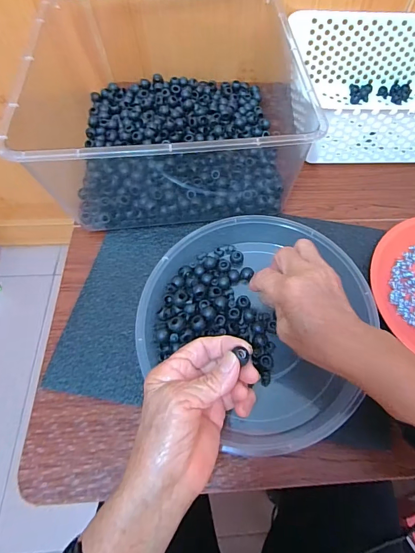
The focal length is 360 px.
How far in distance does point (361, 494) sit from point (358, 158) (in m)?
0.436

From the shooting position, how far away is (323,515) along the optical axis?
1.500 ft

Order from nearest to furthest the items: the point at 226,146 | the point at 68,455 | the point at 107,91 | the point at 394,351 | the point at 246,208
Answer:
the point at 394,351 → the point at 226,146 → the point at 68,455 → the point at 246,208 → the point at 107,91

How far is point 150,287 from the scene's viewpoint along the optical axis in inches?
14.95

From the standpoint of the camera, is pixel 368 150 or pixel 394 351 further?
pixel 368 150

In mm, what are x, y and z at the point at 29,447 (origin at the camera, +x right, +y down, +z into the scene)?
(-158, 152, 370)

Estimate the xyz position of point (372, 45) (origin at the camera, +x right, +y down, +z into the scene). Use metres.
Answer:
(0.257, -0.360, 0.497)

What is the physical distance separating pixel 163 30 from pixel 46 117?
9.43 inches

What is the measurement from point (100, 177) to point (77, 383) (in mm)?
241

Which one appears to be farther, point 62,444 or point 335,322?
point 62,444

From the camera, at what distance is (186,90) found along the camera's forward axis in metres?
0.511

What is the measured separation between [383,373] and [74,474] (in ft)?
0.933

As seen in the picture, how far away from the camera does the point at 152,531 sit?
26.1 centimetres

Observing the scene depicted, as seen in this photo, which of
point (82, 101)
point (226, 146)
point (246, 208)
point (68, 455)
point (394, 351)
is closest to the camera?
point (394, 351)

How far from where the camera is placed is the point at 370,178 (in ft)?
1.578

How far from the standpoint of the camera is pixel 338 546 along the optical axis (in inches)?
17.32

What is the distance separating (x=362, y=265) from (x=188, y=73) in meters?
0.421

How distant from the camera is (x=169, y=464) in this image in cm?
25.7

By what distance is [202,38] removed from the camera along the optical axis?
52.7cm

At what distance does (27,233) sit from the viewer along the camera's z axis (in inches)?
43.13

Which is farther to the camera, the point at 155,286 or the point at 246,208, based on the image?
the point at 246,208

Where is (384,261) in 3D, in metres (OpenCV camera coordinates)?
(0.214, -0.021, 0.405)

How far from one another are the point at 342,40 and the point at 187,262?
41.7cm
